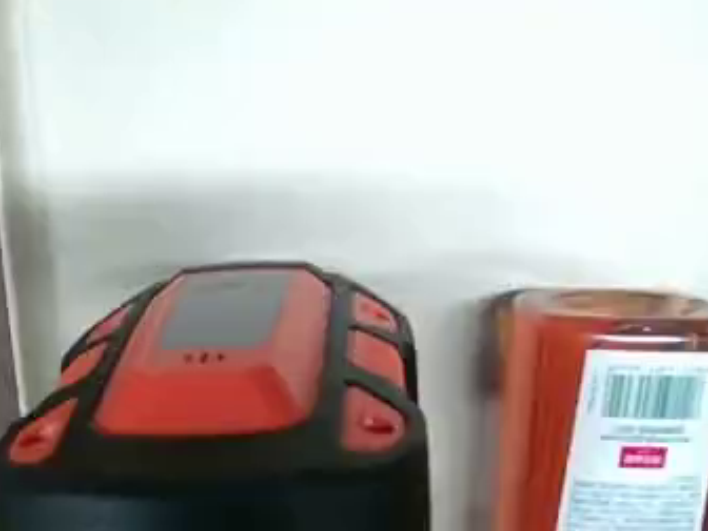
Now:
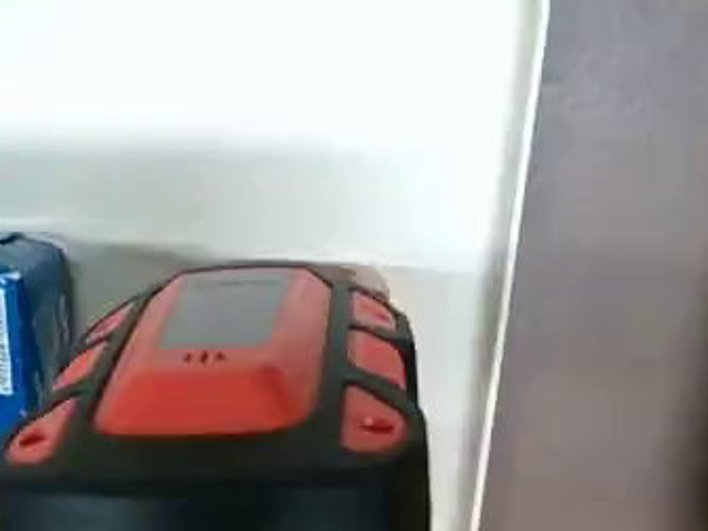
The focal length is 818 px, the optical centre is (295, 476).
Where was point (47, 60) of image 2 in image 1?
[332, 78]
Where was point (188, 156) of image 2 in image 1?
[482, 180]
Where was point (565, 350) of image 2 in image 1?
out of view
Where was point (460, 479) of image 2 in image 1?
out of view
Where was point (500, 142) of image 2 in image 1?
out of view
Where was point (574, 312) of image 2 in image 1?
out of view
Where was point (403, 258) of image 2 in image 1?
out of view
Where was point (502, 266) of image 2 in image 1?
out of view
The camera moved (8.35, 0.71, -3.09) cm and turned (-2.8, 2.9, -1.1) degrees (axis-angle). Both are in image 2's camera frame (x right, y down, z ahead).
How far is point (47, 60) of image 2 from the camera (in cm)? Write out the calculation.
Match in image 1: (332, 78)
Lens distortion: small
Corrected for the turn = (332, 78) rotated by (2.8, -2.9, 1.1) degrees = (299, 28)
Disparity in x = 299 - 47 = 252 px
Pixels from centre = 299 - 295 = 4 px
Depth = (focal length * move right - pixels from centre * move ahead) / disparity = (818 * 8.35 - 4 * (-3.09)) / 252 = (6830.3 - (-12.36)) / 252 = 6842.66 / 252 = 27.2 cm
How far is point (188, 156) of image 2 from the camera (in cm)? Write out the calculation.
Match in image 1: (482, 180)
Lens distortion: small
Corrected for the turn = (482, 180) rotated by (2.8, -2.9, 1.1) degrees = (448, 141)
Disparity in x = 448 - 188 = 260 px
Pixels from centre = 448 - 295 = 153 px
Depth = (focal length * move right - pixels from centre * move ahead) / disparity = (818 * 8.35 - 153 * (-3.09)) / 260 = (6830.3 - (-472.77)) / 260 = 7303.07 / 260 = 28.1 cm
